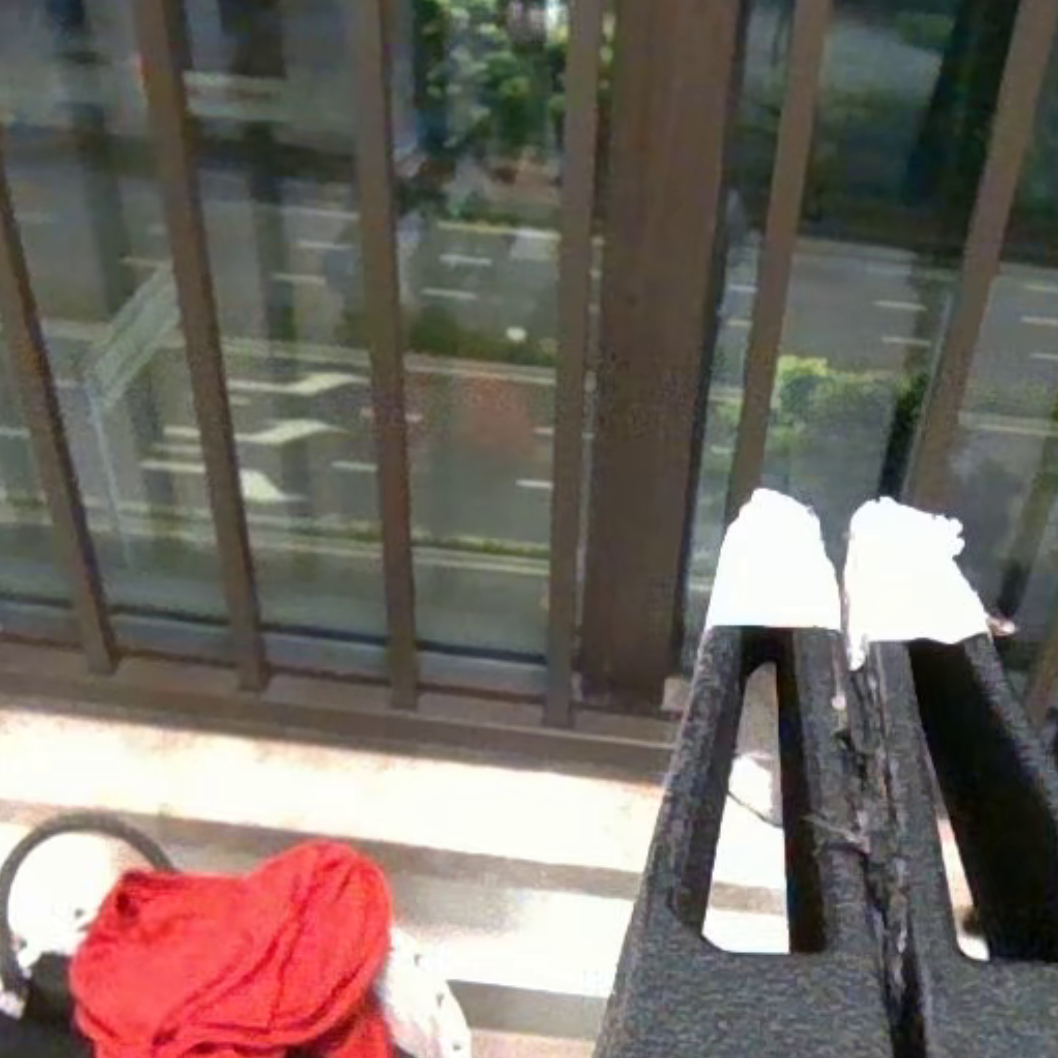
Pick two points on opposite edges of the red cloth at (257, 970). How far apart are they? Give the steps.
Physical size ~ 19.8 cm
Endpoints: (70, 992), (385, 956)
Size in the image = sqrt((385 - 70)**2 + (992 - 956)**2) = 317 px
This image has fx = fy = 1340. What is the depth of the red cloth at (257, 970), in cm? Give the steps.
Depth = focal length * physical size / size in the image = 1340 * 19.8 / 317 = 83.7 cm
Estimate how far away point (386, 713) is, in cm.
111.4
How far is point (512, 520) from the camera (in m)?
1.037
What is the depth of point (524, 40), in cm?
79.4
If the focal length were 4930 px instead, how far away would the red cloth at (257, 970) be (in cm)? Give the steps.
Depth = focal length * physical size / size in the image = 4930 * 19.8 / 317 = 307.9 cm
